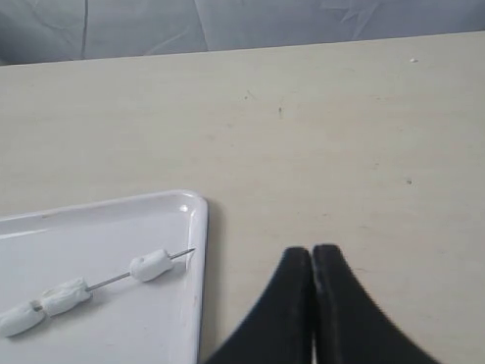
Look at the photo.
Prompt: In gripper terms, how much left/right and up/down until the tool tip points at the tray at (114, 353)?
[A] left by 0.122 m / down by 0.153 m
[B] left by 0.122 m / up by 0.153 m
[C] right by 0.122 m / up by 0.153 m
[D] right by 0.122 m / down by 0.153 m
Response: A

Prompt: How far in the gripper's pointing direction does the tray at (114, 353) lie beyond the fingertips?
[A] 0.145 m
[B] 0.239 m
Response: A

